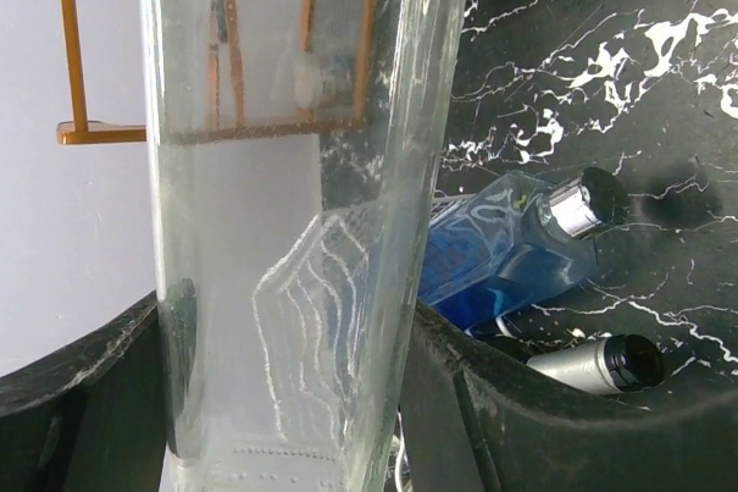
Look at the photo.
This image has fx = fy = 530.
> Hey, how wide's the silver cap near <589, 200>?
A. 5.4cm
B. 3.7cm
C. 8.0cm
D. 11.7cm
B
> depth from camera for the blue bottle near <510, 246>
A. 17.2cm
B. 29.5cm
B
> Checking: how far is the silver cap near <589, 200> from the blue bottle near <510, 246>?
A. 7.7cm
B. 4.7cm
B
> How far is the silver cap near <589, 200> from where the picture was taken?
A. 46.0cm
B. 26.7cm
B
